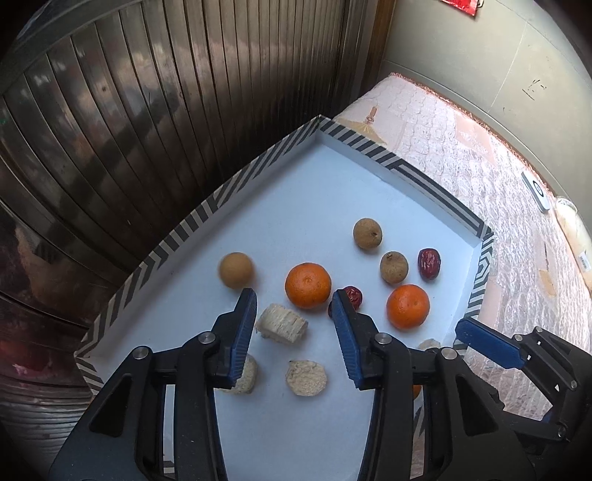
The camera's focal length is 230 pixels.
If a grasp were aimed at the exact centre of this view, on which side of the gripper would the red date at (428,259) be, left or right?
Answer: Right
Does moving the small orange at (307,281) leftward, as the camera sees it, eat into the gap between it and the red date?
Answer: No
